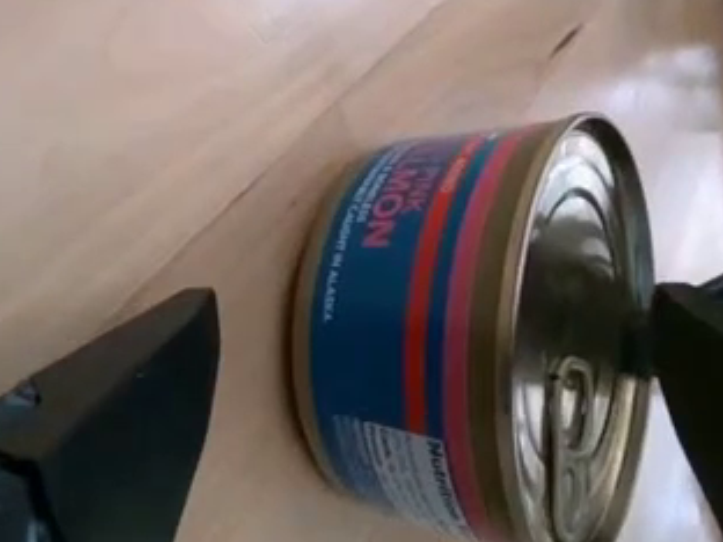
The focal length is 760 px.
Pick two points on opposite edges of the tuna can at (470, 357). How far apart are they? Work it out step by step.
Physical size ≈ 7.2 cm
Opposite edges: (463, 537), (479, 132)
Size in pixels = √((479 − 463)² + (537 − 132)²) = 405 px
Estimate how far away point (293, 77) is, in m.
0.144
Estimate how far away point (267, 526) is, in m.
0.137
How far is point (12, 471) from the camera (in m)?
0.061
